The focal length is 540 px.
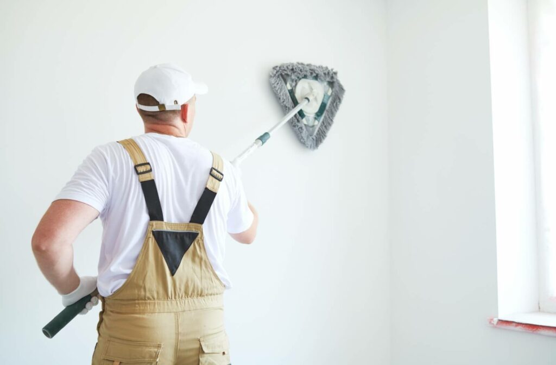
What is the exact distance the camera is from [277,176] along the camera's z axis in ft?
7.07

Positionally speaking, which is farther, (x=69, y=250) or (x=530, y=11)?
(x=530, y=11)

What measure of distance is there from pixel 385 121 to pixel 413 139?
0.18 metres

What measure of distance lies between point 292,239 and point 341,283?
309mm

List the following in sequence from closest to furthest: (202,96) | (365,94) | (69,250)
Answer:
1. (69,250)
2. (202,96)
3. (365,94)

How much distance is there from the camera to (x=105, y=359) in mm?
1139

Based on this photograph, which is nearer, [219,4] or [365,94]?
[219,4]

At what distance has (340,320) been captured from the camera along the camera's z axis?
89.2 inches

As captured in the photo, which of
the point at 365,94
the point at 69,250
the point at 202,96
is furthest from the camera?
the point at 365,94

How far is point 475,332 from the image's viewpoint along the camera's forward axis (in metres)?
2.07

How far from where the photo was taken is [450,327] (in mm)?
2160

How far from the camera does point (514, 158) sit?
2.13m

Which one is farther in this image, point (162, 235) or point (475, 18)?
point (475, 18)

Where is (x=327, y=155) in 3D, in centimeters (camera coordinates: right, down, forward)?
(21, -11, 231)

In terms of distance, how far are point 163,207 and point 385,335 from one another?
1519 mm

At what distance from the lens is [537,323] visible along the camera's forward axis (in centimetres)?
186

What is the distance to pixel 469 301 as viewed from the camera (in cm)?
210

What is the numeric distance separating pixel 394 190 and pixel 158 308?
153 centimetres

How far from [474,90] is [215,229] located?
135 centimetres

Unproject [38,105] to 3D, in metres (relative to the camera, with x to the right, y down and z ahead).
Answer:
(-0.73, -0.23, 1.66)

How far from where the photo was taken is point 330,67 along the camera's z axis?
2.37 metres

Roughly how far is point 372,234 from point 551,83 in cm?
94

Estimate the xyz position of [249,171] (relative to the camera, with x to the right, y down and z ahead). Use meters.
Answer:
(-0.11, -0.04, 2.08)
